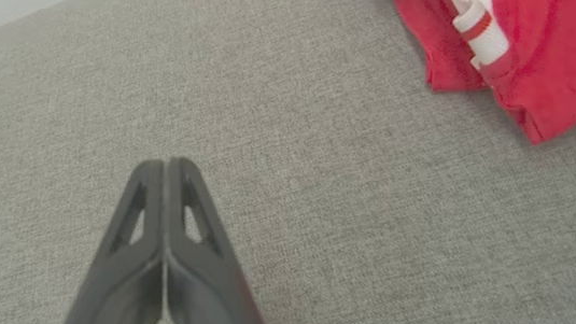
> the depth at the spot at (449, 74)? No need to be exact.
21 cm
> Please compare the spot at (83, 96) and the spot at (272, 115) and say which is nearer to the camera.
the spot at (272, 115)
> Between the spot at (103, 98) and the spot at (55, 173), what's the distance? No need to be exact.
5 cm
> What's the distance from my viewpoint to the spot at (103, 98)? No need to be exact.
26 cm
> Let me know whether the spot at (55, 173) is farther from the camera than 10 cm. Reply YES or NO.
YES
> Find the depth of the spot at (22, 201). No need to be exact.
23 cm
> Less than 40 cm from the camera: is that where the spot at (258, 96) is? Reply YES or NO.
YES
